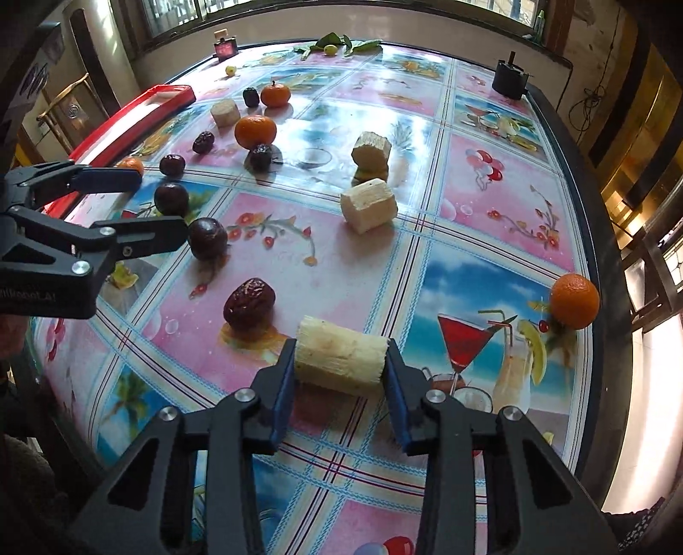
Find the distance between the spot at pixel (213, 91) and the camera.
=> approx. 30.2 cm
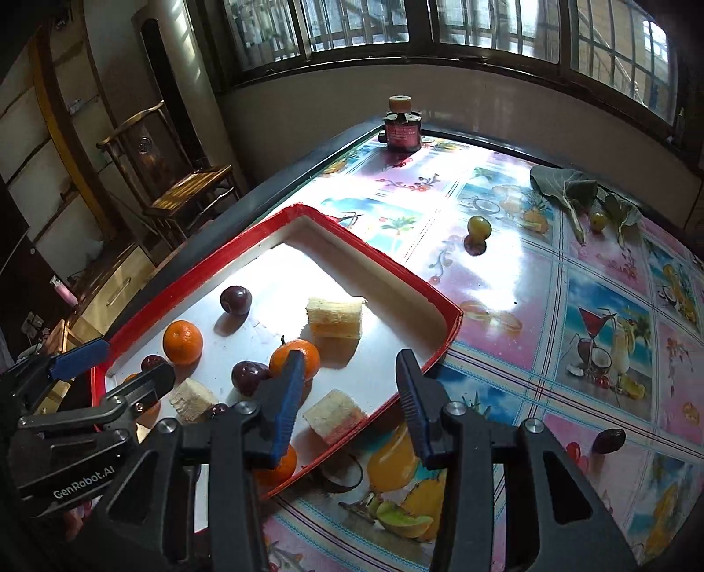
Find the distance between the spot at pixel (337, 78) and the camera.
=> approx. 95.3 cm
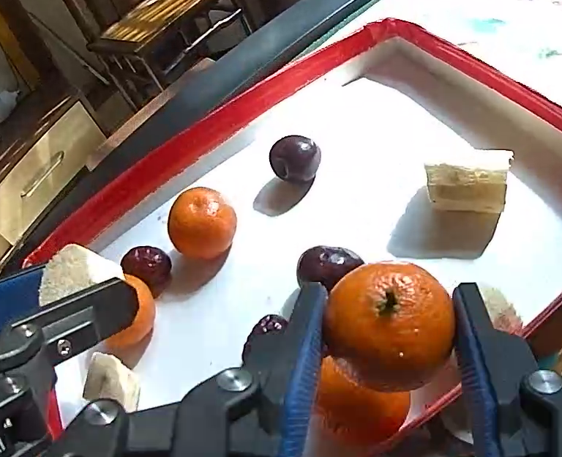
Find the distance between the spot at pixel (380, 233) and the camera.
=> approx. 20.4 cm
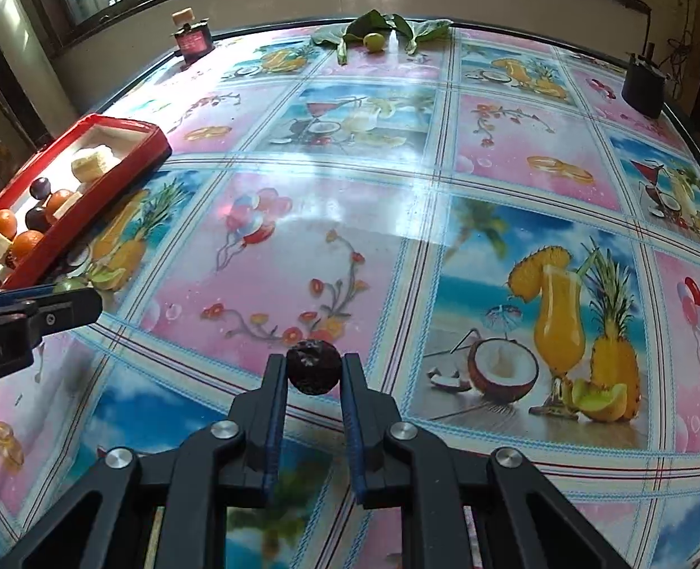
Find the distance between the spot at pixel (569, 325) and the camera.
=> approx. 14.0 cm
